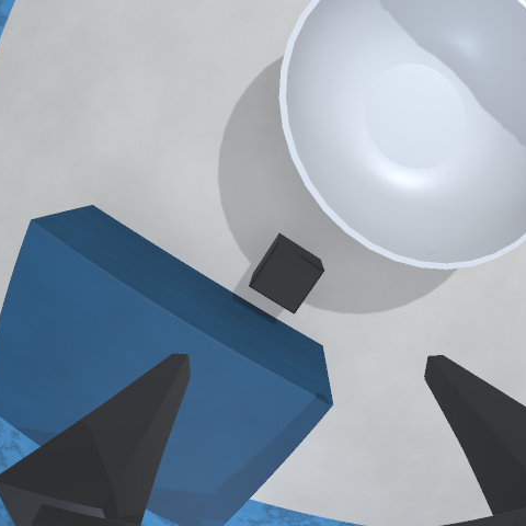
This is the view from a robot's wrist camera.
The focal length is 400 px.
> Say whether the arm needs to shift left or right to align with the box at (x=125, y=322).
left
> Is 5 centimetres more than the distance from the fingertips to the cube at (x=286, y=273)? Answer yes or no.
no
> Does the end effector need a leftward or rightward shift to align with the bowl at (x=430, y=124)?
right
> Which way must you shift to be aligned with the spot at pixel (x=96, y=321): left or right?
left
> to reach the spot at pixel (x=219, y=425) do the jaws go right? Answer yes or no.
no
